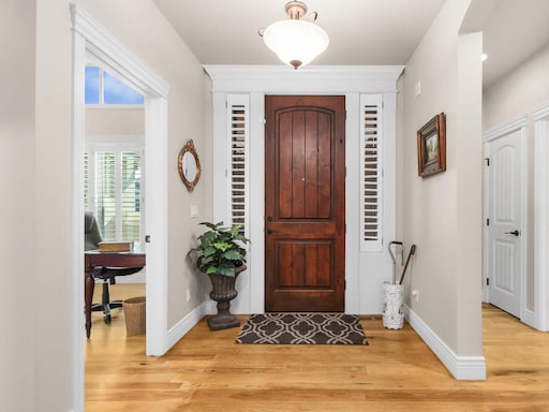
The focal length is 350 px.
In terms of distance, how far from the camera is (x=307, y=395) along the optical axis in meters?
2.22

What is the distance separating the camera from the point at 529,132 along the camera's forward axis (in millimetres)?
3439

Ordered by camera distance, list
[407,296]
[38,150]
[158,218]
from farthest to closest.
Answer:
[407,296]
[158,218]
[38,150]

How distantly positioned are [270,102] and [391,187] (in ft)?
5.50

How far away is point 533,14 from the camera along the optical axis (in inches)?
105

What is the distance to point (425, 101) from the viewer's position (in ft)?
10.2

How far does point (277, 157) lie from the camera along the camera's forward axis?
398 cm

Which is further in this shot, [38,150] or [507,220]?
[507,220]

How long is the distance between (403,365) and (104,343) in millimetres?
2506

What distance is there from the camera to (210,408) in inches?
83.2

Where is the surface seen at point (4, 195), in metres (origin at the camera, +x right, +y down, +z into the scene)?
(-1.20, -0.05, 1.64)

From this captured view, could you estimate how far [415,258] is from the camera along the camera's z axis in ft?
11.2

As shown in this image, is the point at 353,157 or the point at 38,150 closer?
the point at 38,150

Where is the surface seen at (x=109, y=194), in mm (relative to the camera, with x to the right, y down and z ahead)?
(-2572, -179, 5677)

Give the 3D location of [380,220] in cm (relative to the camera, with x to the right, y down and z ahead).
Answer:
(120, 16, 391)

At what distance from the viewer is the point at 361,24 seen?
2.94 metres

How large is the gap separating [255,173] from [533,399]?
120 inches

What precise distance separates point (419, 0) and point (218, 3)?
1.53 m

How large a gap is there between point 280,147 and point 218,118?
78 centimetres

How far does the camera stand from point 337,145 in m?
3.95

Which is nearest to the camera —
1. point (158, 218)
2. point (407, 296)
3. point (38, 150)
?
point (38, 150)

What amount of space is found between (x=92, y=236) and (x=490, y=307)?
4668 mm

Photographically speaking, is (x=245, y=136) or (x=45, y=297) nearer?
(x=45, y=297)
